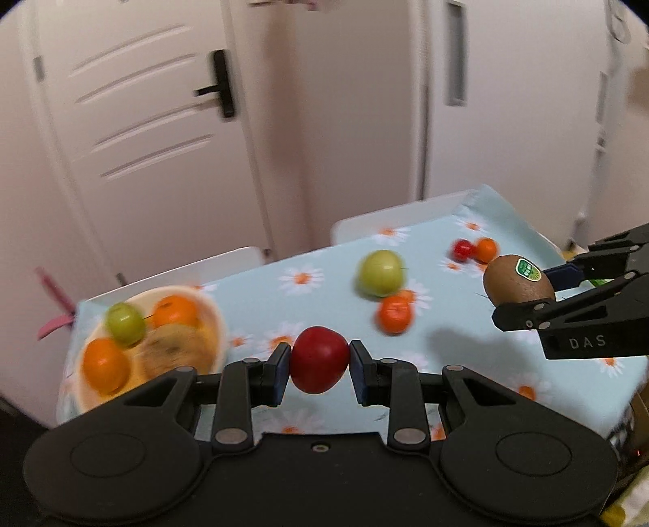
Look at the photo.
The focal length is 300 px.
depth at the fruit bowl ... 12.4 in
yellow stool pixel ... No yellow stool in this image
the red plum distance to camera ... 5.5 in
